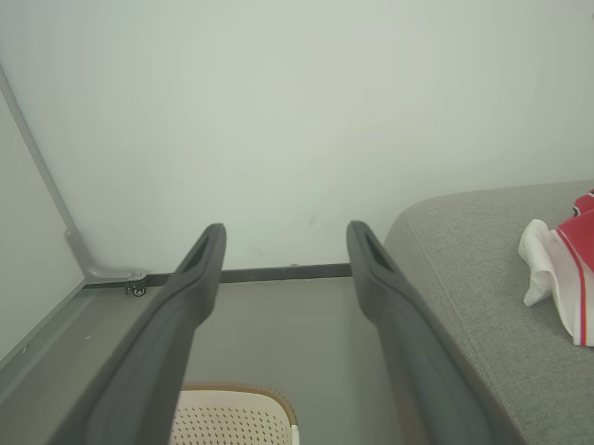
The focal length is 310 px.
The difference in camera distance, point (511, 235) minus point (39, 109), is -16 in.
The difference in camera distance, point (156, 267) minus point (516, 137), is 10 in.
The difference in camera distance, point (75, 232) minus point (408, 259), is 19 in.
